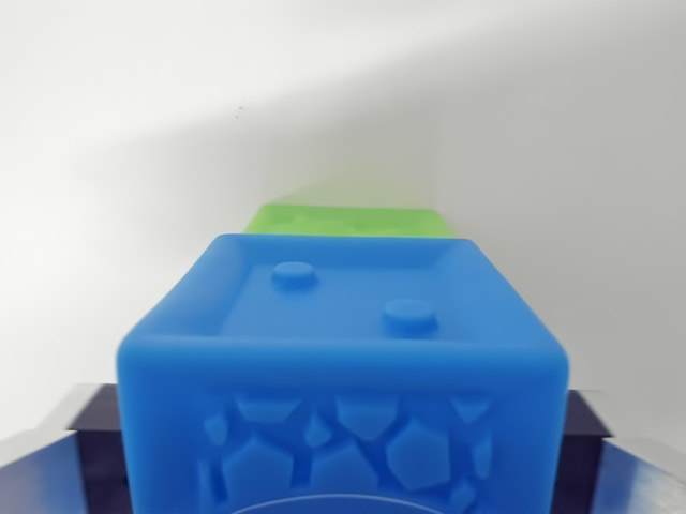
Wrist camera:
closer one? the surface at [539, 145] / the surface at [392, 419]
Answer in a sentence.
Answer: Of the surface at [392, 419] and the surface at [539, 145], the one nearer the lens is the surface at [392, 419].
What's the depth to the surface at [521, 208] (centimeters)? Answer in a sentence.
Answer: In this image, the depth of the surface at [521, 208] is roughly 16.5 centimetres.
How far does the surface at [434, 233] lie from the point of view of this shot (centimeters)? Answer in a sentence.
Answer: In camera coordinates, the surface at [434, 233] has a depth of 15.2 centimetres.
Guess how far the surface at [476, 85] is from the lens. Measure in centimeters. Answer in a sentence.
Answer: From the viewpoint of this photo, the surface at [476, 85] is 15.5 centimetres away.
What's the camera's distance to the surface at [80, 51] (centimeters)? Answer in a sentence.
Answer: The surface at [80, 51] has a depth from the camera of 15.2 centimetres.
How far does the camera sit from the surface at [467, 232] (centimeters)? Answer in a sentence.
Answer: From the look of it, the surface at [467, 232] is 16.7 centimetres from the camera.
How far is the surface at [539, 145] from the surface at [434, 233] (centimeters)? Answer in a sentence.
Answer: The distance from the surface at [539, 145] to the surface at [434, 233] is 4.2 centimetres.
